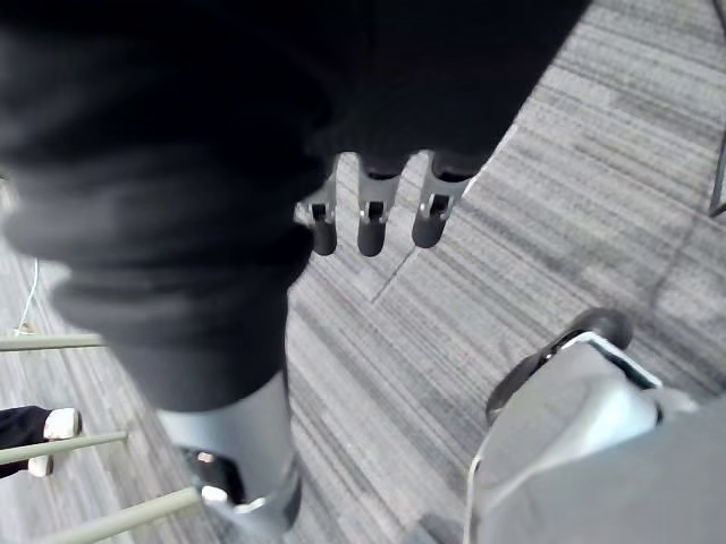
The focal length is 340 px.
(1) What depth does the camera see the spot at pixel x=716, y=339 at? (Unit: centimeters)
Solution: approximately 33.5 cm
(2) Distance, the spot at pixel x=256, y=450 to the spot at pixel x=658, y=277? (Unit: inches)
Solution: approximately 17.9 in
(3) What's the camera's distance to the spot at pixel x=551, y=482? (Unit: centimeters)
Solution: approximately 14.1 cm
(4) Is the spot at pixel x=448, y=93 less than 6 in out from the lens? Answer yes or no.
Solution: yes
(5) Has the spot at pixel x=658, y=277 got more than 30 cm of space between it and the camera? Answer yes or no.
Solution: yes
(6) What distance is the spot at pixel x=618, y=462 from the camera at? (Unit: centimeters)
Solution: approximately 13.4 cm
